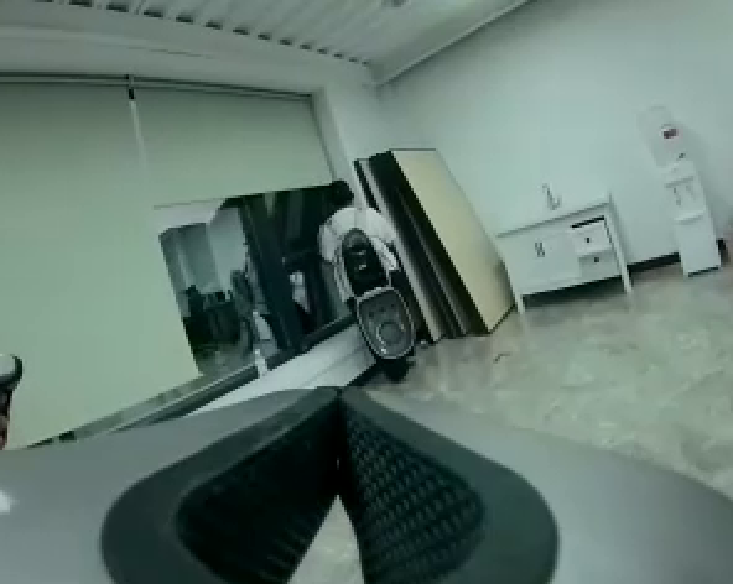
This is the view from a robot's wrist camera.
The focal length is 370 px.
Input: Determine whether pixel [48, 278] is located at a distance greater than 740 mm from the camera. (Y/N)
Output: Y
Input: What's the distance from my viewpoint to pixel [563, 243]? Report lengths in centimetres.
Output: ~304.9 cm
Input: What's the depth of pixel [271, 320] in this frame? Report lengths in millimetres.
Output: ~2904 mm
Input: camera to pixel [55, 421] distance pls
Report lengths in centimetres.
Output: ~167.2 cm
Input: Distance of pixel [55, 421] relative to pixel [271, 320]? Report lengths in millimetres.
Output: ~1619 mm
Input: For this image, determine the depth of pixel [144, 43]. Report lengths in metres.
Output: ~1.862 m
